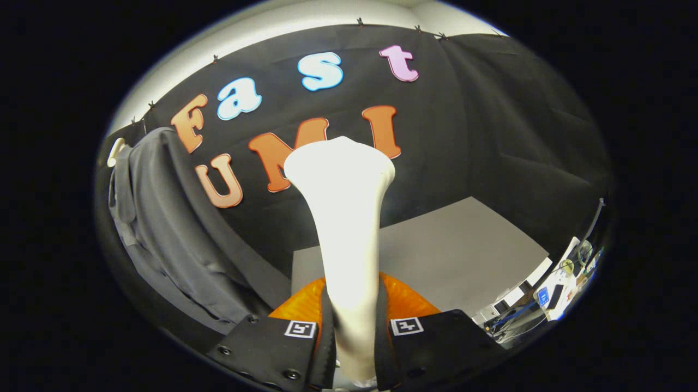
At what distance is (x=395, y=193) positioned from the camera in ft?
3.313

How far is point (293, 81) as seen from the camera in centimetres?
61.8

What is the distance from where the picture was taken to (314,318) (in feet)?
0.251

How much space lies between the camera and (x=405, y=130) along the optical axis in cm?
85.2

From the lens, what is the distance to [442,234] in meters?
0.374

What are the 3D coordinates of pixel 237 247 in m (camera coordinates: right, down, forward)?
(-0.184, 0.089, 0.222)

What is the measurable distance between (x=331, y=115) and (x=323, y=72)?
286 millimetres

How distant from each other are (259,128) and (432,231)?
0.848m

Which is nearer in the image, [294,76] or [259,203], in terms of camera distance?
[294,76]

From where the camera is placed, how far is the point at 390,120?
81.4cm

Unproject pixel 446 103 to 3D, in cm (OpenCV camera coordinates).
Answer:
(56.4, -67.3, 80.2)

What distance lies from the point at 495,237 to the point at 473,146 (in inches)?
34.82

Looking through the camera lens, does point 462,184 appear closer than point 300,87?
No

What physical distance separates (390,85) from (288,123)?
1.875 feet

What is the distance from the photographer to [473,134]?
0.848 m

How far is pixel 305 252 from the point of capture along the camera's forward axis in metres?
0.411

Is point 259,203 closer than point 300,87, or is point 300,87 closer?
point 300,87

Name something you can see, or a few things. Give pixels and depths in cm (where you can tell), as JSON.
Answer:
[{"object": "white garment steamer", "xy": [343, 218], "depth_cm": 11.5}, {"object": "grey garment", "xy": [163, 228]}, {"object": "grey table", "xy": [452, 250], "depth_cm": 32.1}, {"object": "pale hanger", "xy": [115, 152]}]
